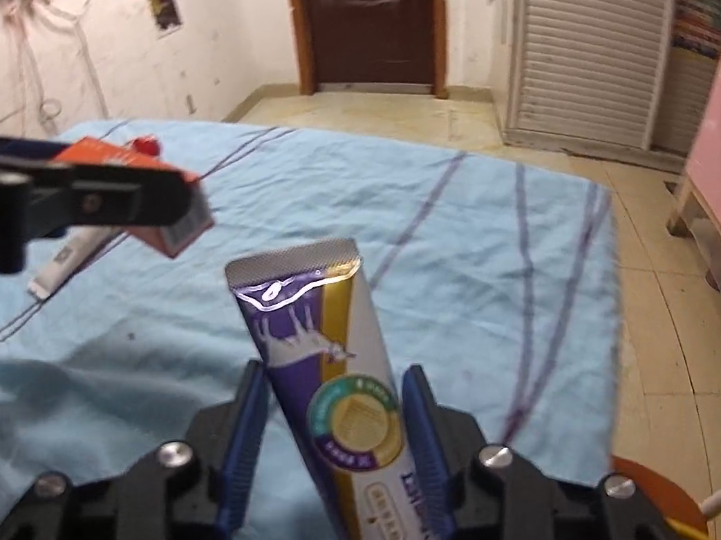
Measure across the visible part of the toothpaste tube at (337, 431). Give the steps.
Physical size ≈ 2.7 cm
Edges: (298, 443), (401, 413)
Size in the image = √((401 - 298)² + (443 - 413)²) = 107 px
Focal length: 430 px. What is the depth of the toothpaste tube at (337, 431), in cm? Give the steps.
Distance = focal length × physical size / size in the image = 430 × 2.7 / 107 = 10.9 cm
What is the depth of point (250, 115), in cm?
235.5
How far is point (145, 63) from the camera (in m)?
1.476
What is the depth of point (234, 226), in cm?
25.1
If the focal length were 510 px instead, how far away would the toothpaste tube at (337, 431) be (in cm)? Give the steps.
Distance = focal length × physical size / size in the image = 510 × 2.7 / 107 = 12.9 cm
